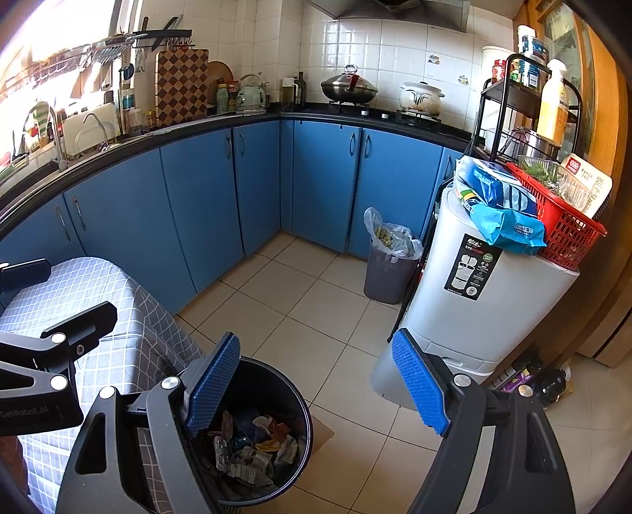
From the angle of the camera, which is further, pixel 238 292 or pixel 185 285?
pixel 238 292

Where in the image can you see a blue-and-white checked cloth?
(79,285)

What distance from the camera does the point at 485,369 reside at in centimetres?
50.8

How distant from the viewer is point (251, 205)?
3.933 ft

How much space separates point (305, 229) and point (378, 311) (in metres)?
0.662

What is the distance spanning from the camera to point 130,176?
0.571m

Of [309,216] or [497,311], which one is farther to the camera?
[309,216]

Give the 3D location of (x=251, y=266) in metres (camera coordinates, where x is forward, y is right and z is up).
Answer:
(1.312, -0.357, 0.013)

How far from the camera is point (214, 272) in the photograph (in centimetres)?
113.5

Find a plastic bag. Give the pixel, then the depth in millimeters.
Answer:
(407, 246), 986 millimeters

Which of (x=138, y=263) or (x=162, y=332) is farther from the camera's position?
(x=138, y=263)

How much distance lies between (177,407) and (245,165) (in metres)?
1.147

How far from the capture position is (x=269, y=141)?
3.662 feet

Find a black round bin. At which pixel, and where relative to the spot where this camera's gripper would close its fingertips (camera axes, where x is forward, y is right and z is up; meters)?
[294,399], offset (0.170, -0.030, -0.143)

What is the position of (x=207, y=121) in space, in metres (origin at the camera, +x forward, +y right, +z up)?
(0.758, -0.422, 0.577)

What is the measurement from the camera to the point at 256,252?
1406 mm

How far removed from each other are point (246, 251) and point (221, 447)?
1062 mm

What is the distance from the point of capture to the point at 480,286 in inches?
15.63

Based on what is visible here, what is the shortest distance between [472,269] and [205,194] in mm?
965

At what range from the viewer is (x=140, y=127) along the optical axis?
805 mm
